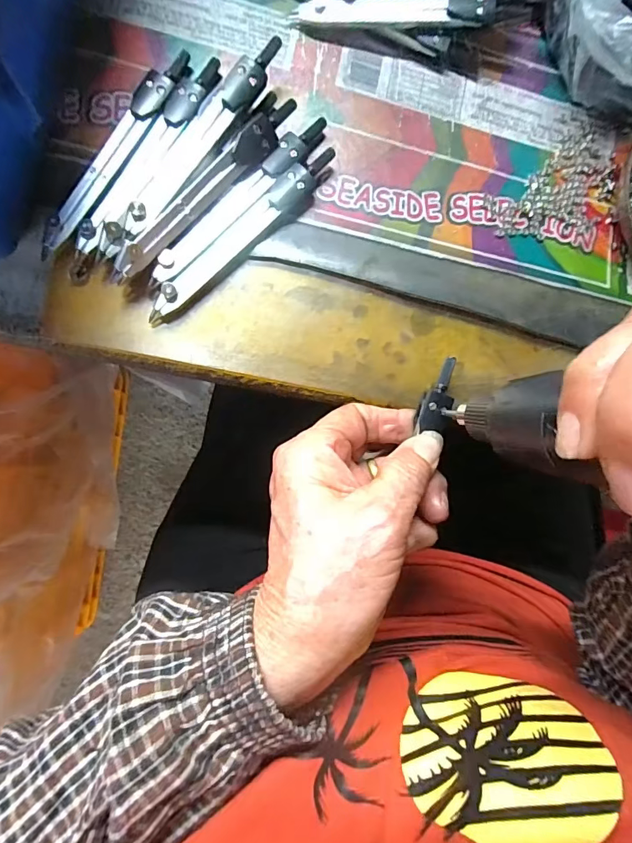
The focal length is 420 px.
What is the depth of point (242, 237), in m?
0.19
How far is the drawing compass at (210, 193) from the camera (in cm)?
19.0
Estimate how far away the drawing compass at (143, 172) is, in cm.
19.3
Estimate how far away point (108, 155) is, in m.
0.19
